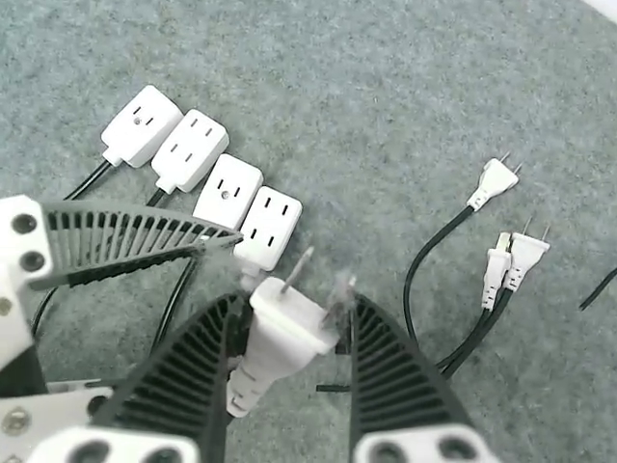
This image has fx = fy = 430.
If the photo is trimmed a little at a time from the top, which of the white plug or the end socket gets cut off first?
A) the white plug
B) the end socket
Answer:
B
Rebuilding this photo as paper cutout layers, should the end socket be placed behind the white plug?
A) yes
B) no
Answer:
A
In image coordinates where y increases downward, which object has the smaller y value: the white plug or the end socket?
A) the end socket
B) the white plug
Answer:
A
